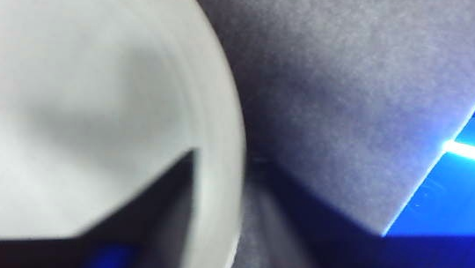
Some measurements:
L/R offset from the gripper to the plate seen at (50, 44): 6.6 centimetres left
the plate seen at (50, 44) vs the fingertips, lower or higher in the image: higher
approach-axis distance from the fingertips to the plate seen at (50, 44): 3.2 centimetres
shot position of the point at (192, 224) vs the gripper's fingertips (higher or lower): lower
